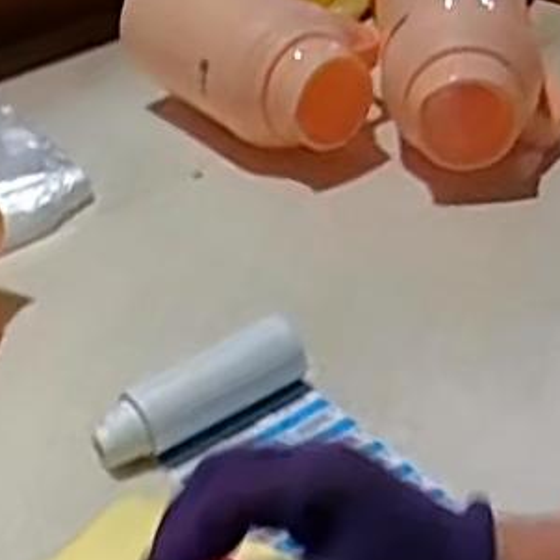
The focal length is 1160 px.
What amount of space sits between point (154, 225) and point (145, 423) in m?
0.250

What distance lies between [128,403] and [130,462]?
0.115ft

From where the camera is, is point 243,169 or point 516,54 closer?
point 516,54

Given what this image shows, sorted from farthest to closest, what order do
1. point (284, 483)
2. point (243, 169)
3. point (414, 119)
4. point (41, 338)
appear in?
1. point (243, 169)
2. point (414, 119)
3. point (41, 338)
4. point (284, 483)

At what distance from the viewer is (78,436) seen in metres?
0.727

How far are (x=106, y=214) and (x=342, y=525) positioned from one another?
1.779 feet

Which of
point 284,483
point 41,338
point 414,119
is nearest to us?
point 284,483

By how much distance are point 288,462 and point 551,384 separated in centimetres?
32.0

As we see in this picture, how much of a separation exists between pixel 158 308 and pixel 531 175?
0.333 meters

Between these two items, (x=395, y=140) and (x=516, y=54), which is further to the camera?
(x=395, y=140)

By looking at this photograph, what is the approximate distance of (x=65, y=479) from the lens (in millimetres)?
700

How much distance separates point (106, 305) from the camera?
32.52 inches

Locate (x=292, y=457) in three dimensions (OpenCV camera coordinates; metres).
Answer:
(0.005, 0.070, 0.462)

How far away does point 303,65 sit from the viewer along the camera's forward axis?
0.943 metres

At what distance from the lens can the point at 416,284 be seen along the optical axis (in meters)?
0.818

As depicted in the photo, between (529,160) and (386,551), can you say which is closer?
(386,551)

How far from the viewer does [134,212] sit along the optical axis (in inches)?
36.88

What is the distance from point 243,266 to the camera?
829 mm

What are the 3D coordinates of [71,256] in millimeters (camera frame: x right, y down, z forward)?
(-159, -18, 889)

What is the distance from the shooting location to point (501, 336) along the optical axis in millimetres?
776

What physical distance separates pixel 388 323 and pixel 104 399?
19.3 cm

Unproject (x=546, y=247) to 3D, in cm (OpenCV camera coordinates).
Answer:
(19.3, -2.4, 83.0)

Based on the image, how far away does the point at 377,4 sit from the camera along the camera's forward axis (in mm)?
1149
